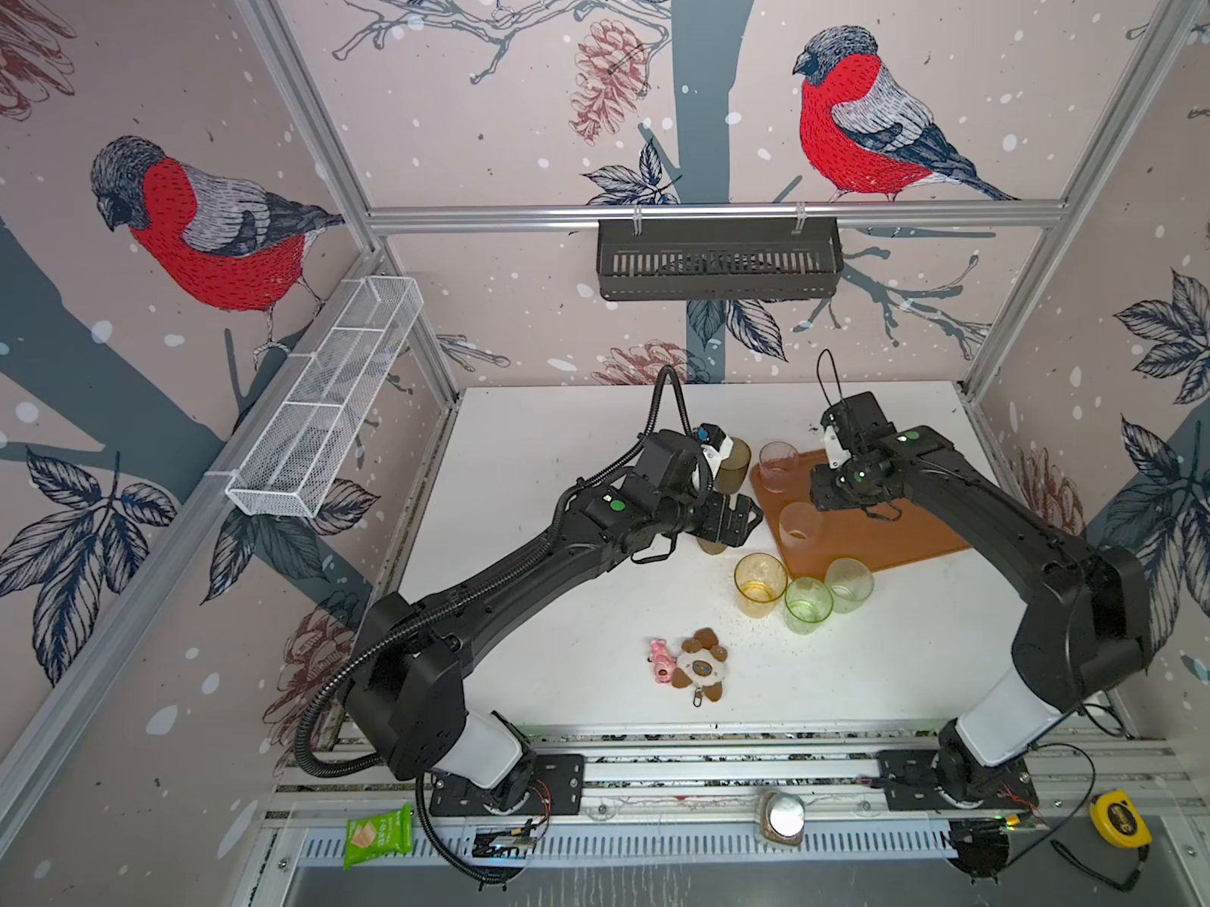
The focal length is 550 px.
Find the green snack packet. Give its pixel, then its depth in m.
(375, 837), 0.692 m
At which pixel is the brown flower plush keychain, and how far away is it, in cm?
(701, 663), 82.0 cm
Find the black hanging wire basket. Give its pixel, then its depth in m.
(797, 257), 0.954 m
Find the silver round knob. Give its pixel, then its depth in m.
(783, 815), 0.629 m
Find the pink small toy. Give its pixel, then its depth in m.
(662, 662), 0.818 m
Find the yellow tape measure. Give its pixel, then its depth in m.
(1114, 815), 0.698 m
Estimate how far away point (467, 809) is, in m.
0.724
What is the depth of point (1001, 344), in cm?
115.7
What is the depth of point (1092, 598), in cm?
50.2
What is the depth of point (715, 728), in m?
0.813
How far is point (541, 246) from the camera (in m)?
1.015
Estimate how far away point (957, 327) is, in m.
1.158
